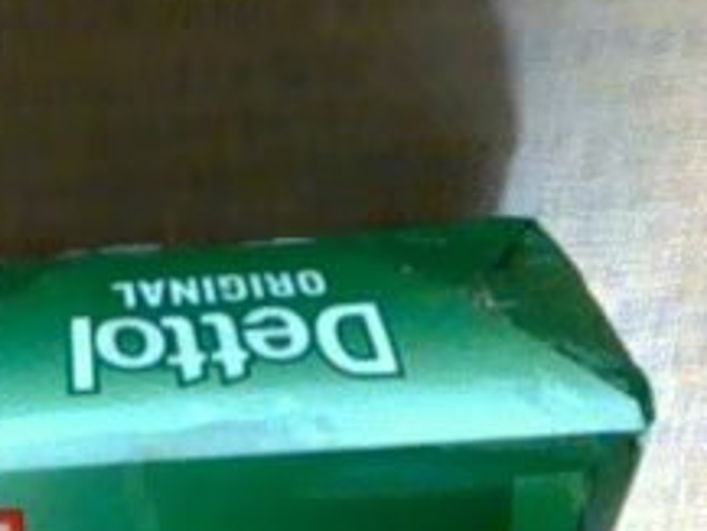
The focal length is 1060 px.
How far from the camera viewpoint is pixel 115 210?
0.079 m

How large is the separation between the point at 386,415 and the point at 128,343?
15 mm

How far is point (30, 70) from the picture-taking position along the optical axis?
70 mm

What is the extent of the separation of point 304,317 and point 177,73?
0.021 m

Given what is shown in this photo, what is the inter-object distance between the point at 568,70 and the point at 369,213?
18 mm

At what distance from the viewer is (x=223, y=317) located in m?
0.064

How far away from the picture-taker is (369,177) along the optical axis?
0.273 ft

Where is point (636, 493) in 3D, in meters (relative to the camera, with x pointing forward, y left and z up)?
(0.115, -0.028, -0.023)

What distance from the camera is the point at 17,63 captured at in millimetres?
69

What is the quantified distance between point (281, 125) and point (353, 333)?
0.021m

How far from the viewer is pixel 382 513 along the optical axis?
2.48 inches

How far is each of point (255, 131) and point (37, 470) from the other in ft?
0.104

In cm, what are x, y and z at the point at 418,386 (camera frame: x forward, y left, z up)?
(6.2, -0.3, -0.7)

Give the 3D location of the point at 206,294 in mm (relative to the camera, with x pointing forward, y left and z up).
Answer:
(65, 9, -2)

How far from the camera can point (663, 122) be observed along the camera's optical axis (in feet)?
0.286

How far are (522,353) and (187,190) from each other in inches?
1.13

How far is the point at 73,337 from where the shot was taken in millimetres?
61

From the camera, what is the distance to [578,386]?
64 millimetres
